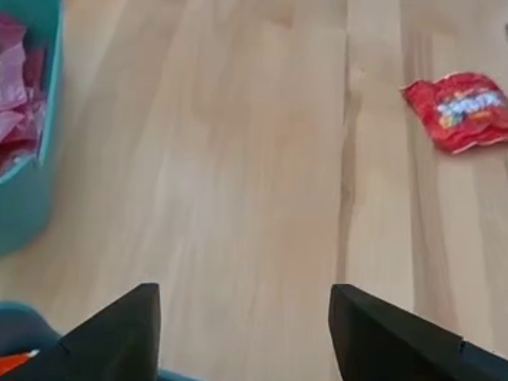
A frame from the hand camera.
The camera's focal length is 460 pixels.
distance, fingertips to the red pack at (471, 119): 31 centimeters.
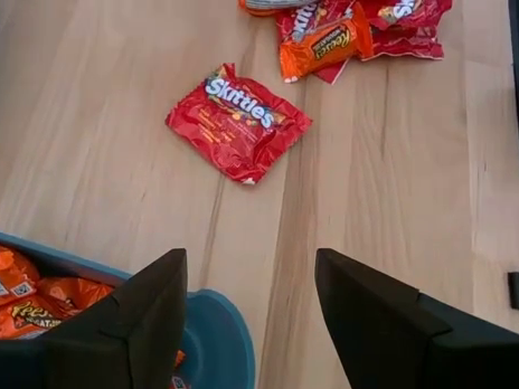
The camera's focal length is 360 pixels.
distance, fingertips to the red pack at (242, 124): 17 centimeters.
